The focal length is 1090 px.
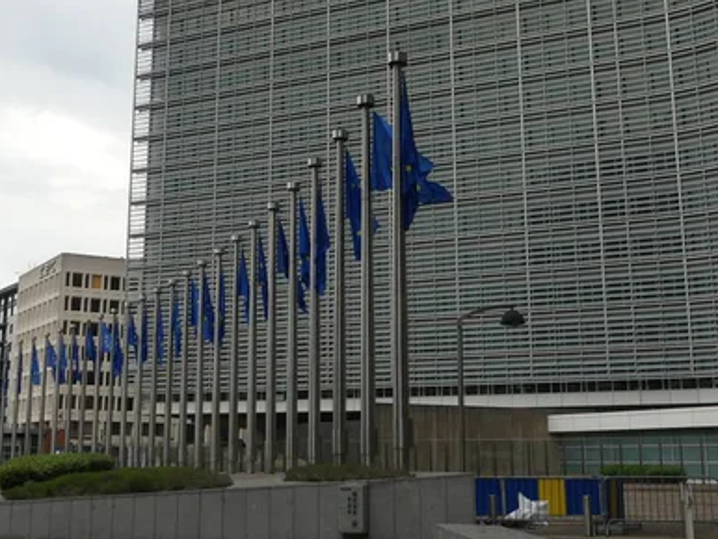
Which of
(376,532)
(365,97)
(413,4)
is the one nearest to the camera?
(376,532)

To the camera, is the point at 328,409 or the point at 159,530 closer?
the point at 159,530

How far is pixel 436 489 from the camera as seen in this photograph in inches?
841

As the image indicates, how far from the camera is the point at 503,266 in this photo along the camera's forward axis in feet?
226

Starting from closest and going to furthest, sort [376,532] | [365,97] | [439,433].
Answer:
[376,532] → [365,97] → [439,433]

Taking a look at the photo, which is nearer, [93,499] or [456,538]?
[456,538]

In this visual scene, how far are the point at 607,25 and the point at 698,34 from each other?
18.9 ft

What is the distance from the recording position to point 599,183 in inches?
2641

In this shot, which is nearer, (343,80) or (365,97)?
(365,97)

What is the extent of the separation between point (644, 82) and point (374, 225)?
41.2m

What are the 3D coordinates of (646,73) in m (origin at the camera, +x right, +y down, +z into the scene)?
(17.66, -12.08, 67.35)

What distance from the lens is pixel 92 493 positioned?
24829mm

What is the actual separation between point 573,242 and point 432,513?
1870 inches

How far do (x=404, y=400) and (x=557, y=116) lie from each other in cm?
4763

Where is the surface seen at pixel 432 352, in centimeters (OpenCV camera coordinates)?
(465, 524, 6996)

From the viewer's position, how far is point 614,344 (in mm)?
64490

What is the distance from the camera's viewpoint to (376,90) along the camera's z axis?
7583cm

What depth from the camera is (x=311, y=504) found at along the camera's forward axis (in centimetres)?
2204

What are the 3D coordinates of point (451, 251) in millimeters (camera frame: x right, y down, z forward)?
(5936, -1158, 70817)

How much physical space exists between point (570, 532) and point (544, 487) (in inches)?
47.7

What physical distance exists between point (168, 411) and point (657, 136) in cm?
3448

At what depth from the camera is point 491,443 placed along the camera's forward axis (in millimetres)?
47752

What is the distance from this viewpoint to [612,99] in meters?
67.9
